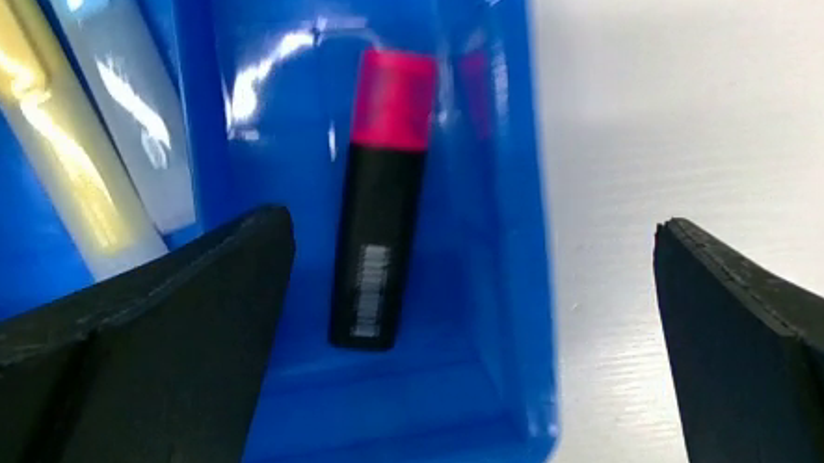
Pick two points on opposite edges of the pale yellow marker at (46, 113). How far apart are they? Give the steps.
Physical span ≈ 2.4 cm
Opposite edges: (14, 131), (84, 93)
Span in pixels = sqrt((84 - 14)^2 + (131 - 93)^2) = 80 px
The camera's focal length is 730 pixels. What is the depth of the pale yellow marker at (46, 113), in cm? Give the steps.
Distance from the camera = focal length * physical span / span in pixels = 730 * 2.4 / 80 = 21.9 cm
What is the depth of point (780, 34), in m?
0.30
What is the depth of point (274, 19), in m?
0.26
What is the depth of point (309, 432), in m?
0.22
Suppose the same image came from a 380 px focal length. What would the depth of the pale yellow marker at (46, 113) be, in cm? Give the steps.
Distance from the camera = focal length * physical span / span in pixels = 380 * 2.4 / 80 = 11.4 cm
